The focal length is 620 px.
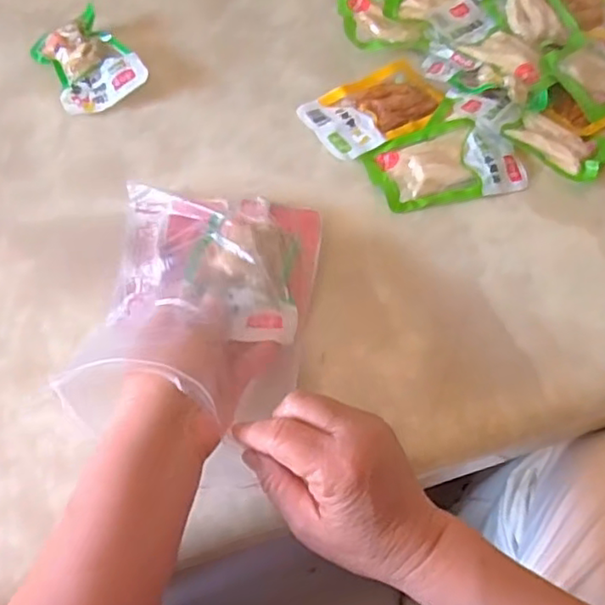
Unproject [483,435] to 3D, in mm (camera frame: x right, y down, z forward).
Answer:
(125, 92, 430)

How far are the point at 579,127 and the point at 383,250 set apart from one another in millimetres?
249

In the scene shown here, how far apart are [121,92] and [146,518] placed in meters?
0.404

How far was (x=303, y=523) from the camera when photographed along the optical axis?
0.335 m

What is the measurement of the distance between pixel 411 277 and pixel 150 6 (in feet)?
1.370

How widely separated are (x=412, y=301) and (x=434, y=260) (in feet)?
0.152

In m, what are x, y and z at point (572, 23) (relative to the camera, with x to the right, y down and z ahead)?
(0.272, -0.282, 0.626)

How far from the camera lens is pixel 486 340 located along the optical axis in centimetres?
46.1

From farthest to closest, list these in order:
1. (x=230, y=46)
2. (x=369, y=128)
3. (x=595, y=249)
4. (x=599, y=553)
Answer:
(x=230, y=46)
(x=369, y=128)
(x=595, y=249)
(x=599, y=553)

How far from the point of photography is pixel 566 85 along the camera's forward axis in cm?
57.4

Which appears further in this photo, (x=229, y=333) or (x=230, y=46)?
(x=230, y=46)

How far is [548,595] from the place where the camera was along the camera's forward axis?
0.330 m

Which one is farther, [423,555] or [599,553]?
[599,553]

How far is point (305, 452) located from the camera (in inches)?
12.74

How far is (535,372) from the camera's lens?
450 millimetres

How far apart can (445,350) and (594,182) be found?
23.0cm

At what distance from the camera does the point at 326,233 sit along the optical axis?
1.657ft

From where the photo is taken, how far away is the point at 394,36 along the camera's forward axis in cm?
62.7

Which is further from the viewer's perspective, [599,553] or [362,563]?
[599,553]

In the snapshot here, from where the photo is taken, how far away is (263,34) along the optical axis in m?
0.643

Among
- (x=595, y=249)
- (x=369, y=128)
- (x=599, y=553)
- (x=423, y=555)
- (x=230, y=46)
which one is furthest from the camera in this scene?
(x=230, y=46)

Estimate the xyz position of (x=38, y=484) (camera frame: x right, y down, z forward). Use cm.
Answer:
(-16.7, 11.5, 39.7)

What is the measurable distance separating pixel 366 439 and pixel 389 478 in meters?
0.026
